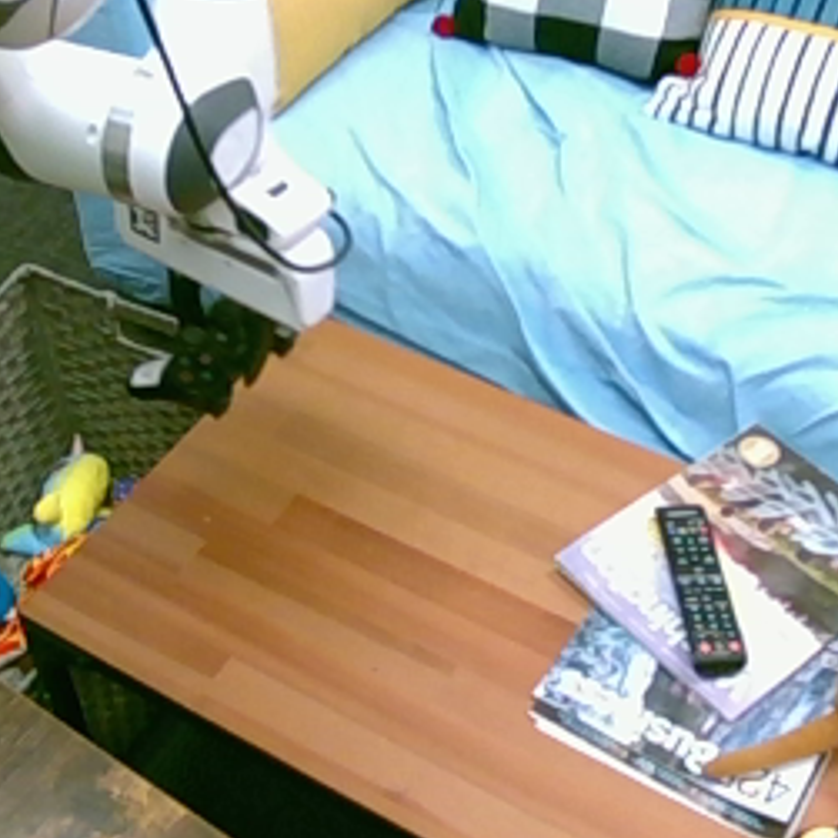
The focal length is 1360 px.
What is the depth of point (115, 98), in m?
0.879
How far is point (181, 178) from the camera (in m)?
0.877
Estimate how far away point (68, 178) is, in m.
0.906
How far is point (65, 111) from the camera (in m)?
0.883
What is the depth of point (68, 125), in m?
0.884
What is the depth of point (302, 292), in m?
1.024
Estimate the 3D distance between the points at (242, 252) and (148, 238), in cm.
10.1
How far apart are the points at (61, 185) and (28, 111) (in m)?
0.057
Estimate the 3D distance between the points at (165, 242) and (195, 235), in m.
0.038
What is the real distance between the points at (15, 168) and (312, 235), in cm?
22.5
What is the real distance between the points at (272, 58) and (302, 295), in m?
0.176
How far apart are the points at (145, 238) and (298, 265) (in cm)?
16.8
